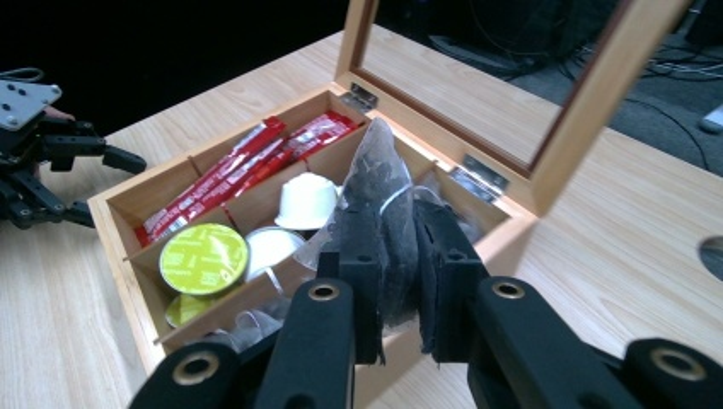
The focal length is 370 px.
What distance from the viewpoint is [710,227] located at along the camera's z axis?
297mm

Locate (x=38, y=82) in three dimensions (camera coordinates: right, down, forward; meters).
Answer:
(-0.290, -0.110, 0.331)

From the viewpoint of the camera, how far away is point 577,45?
5.041 ft

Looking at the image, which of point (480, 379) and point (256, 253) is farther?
point (256, 253)

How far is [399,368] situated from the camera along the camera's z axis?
232mm

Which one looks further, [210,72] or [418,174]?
[210,72]

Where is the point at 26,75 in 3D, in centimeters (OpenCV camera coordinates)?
(-28.7, -11.0, 31.6)

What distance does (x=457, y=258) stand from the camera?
0.260 ft

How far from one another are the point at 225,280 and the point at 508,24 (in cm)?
163.2

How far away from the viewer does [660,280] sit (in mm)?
272

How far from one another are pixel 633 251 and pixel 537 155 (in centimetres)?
14.1

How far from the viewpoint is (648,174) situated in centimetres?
33.9

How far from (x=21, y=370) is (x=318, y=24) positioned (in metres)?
1.54

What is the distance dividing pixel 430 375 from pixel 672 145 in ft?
4.73

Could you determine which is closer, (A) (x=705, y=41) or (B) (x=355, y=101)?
(B) (x=355, y=101)

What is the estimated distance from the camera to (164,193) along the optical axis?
0.993ft

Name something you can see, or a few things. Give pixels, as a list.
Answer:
- tea bag (381,196)

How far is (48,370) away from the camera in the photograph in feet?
0.89
